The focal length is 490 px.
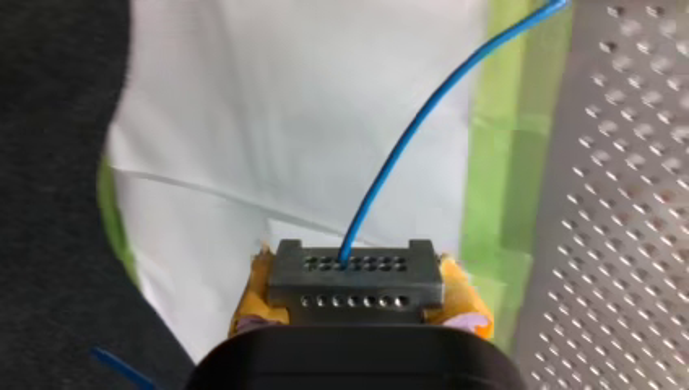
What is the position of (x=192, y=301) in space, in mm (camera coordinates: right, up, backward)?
(-178, -107, -566)

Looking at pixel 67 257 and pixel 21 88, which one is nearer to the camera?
pixel 21 88

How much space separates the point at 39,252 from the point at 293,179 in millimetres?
263

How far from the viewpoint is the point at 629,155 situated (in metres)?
0.307

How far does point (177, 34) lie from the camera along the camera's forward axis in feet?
1.379

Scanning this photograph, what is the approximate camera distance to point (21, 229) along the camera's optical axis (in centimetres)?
45.2

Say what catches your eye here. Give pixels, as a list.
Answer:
- blue cable (403, 143)
- black connector (355, 272)

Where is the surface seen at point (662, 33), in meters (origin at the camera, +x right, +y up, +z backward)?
(0.178, 0.099, -0.276)

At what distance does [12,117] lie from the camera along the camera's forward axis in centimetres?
39.3

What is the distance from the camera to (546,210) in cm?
34.2

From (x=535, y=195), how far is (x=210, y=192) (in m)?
0.300

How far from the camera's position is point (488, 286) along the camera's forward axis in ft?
1.263

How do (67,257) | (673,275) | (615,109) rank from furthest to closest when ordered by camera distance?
(67,257)
(673,275)
(615,109)

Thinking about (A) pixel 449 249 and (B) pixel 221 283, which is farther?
(B) pixel 221 283

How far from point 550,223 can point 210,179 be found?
1.007ft

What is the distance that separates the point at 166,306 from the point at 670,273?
50.7 cm

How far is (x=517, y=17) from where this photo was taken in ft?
0.994

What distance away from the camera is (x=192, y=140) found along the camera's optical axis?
0.464 m
